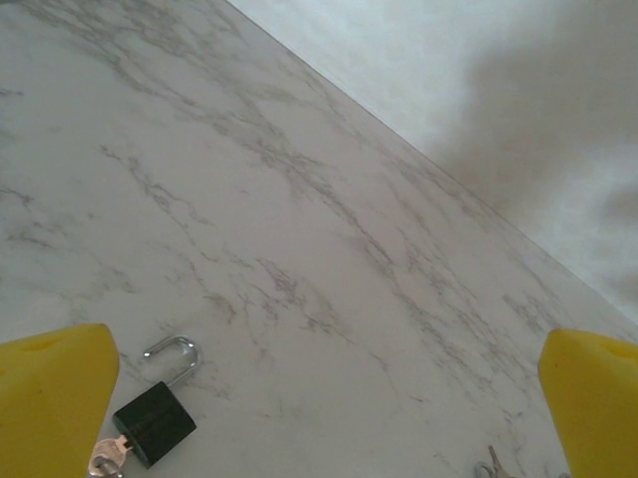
Q: If I wanted my jaws lined up with the dark padlock, how far would I slide sideways? [centimetres]
A: left 8.7
Q: Determine the axial distance between the fingertips and the dark padlock. [centimetres]
A: 6.2
